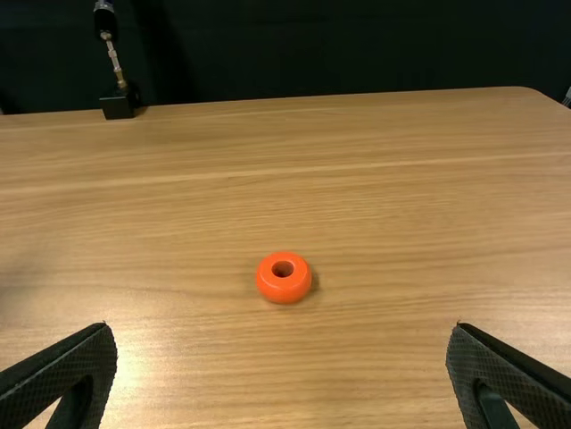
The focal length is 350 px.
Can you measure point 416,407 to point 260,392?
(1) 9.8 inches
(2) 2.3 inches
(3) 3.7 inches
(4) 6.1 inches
(3)
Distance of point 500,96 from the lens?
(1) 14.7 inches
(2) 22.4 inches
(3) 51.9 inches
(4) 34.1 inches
(2)
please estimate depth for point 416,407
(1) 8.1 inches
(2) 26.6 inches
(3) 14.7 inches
(1)
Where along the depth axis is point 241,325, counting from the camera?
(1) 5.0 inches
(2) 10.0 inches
(2)
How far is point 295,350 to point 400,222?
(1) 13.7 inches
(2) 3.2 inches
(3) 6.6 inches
(3)
